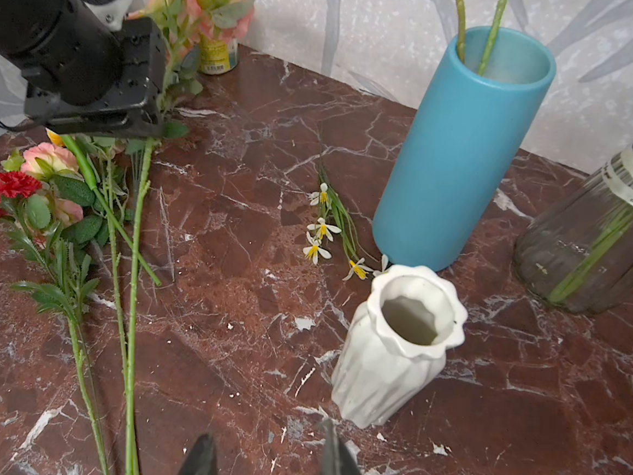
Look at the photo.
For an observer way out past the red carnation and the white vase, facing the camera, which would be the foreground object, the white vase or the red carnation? The red carnation.
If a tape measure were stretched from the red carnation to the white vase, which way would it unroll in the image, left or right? Right.
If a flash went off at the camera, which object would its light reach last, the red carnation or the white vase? The red carnation.
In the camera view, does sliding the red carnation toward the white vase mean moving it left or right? Right.
